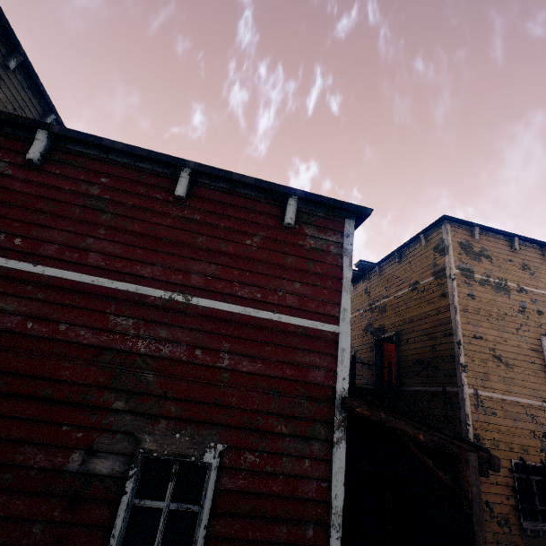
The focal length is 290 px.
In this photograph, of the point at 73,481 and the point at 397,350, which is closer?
the point at 73,481

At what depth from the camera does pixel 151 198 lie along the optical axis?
174 inches

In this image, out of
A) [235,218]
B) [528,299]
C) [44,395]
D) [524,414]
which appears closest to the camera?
[44,395]

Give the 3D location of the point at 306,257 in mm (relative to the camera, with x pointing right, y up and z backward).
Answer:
(529, 246, -4604)

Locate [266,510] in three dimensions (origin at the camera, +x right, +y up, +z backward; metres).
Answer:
(-0.07, -2.73, -3.31)

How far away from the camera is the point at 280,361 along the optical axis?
155 inches

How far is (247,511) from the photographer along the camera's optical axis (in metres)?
3.26

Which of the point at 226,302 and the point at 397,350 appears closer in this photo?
the point at 226,302

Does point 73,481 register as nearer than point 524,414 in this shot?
Yes

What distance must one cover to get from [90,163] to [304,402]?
473 cm

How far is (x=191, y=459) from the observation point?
3.29m

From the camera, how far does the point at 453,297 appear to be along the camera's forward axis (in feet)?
32.4

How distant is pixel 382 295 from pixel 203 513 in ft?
42.4

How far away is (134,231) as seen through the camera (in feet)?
13.6

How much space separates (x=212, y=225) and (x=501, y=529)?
1061 cm

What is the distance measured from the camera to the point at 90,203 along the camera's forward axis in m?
4.16

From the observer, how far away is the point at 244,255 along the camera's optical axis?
14.4 ft

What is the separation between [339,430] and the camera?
3.77 m

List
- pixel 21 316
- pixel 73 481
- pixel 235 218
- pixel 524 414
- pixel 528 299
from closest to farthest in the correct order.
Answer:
pixel 73 481 → pixel 21 316 → pixel 235 218 → pixel 524 414 → pixel 528 299

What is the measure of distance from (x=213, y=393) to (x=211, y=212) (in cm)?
266

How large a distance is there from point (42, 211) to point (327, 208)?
170 inches

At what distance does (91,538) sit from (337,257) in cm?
454

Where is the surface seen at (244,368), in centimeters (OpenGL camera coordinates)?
(-38, -127, -380)
